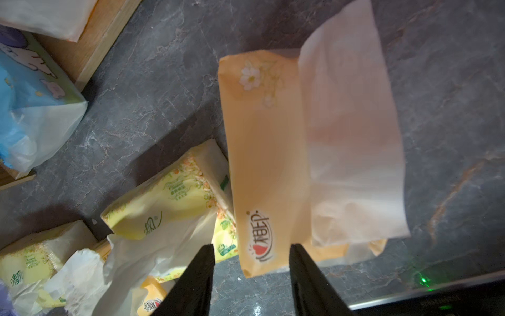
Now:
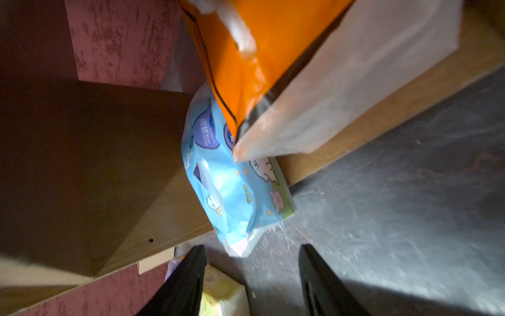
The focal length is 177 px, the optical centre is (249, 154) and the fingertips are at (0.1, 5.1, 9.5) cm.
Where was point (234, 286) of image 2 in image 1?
[67, 226]
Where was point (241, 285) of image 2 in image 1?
[77, 221]
